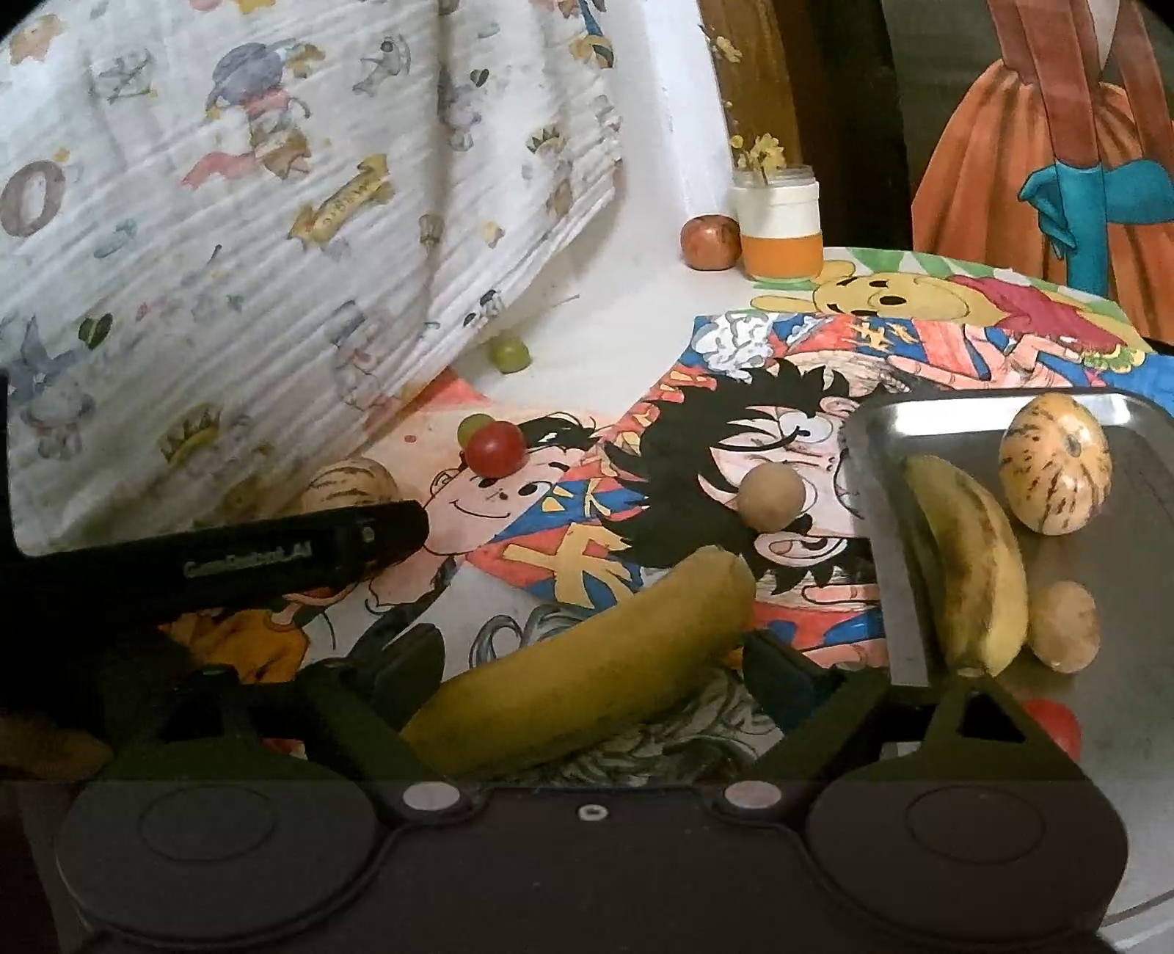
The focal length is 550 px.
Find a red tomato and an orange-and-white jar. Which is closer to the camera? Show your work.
Red tomato: pixel (495, 452), depth ≈ 27.5 cm
Orange-and-white jar: pixel (776, 207), depth ≈ 40.8 cm
Comparison: 27.5 < 40.8
Closer: red tomato
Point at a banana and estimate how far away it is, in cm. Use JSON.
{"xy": [980, 614], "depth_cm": 12.5}
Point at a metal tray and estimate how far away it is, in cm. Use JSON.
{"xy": [894, 425], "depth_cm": 23.8}
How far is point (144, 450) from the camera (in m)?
0.186
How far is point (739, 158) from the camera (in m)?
0.452
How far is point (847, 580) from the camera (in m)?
0.182
